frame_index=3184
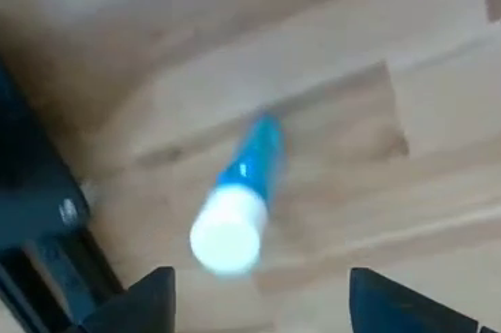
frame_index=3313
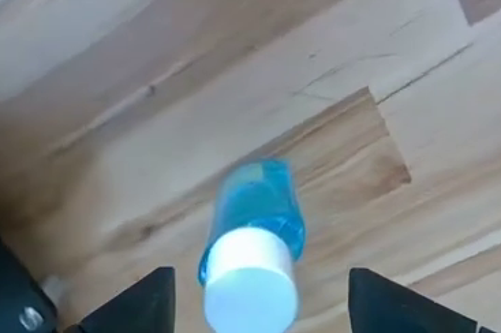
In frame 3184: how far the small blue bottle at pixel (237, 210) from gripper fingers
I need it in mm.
approx 34 millimeters
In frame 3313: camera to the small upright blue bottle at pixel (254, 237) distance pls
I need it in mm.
I'd estimate 109 millimeters.
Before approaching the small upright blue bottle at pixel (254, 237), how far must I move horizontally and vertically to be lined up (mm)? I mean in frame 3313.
Translate 1 millimeter to the left and 13 millimeters up.
